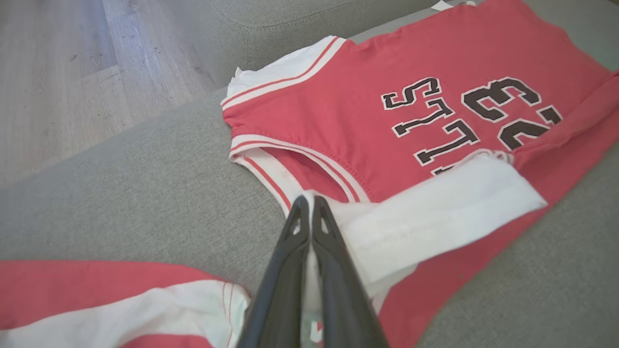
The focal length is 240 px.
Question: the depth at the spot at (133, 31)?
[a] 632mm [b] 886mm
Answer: [b] 886mm

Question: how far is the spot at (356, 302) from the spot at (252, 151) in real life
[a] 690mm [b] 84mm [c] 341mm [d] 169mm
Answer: [d] 169mm

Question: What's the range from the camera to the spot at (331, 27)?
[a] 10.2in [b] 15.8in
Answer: [b] 15.8in

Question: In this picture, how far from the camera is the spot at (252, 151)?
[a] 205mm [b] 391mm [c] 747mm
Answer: [a] 205mm

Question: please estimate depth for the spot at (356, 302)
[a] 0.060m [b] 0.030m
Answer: [a] 0.060m

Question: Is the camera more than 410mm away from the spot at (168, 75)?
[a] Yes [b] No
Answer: [a] Yes

